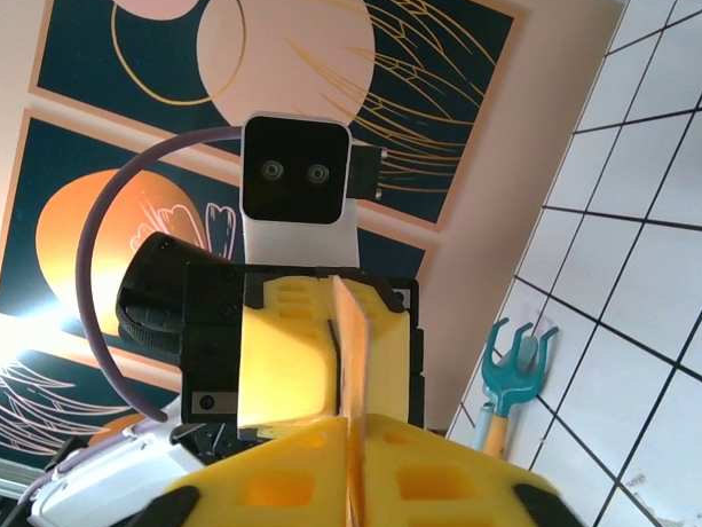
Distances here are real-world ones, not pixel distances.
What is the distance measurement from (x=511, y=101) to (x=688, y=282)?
40.2cm

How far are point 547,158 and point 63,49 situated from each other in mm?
700

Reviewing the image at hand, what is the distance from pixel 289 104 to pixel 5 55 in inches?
15.73

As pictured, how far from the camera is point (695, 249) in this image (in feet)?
1.13

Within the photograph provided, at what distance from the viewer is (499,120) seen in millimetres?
659

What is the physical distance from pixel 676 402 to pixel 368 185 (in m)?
0.28

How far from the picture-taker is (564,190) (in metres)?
0.57

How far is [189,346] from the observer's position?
181mm

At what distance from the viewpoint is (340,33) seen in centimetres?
64.0

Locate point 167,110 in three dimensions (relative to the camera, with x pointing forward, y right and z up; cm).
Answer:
(64.4, -26.2, 21.9)

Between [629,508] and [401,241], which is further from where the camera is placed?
[401,241]

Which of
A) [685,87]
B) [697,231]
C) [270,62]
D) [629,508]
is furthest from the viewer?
[270,62]

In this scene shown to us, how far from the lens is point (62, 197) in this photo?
0.66m

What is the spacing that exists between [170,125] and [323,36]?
0.829ft

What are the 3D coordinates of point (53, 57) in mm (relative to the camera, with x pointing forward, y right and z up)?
(627, -417, 288)

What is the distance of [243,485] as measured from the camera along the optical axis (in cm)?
6.5

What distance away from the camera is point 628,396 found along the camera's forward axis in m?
0.36

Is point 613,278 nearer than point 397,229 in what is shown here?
Yes

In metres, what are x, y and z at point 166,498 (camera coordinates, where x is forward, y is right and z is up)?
(0.060, -0.025, -0.032)

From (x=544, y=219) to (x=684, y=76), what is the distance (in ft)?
0.70

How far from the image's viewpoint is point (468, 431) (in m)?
0.60

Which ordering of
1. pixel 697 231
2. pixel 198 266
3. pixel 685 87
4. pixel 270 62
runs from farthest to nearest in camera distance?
pixel 270 62 → pixel 685 87 → pixel 697 231 → pixel 198 266

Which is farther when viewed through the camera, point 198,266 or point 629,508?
point 629,508
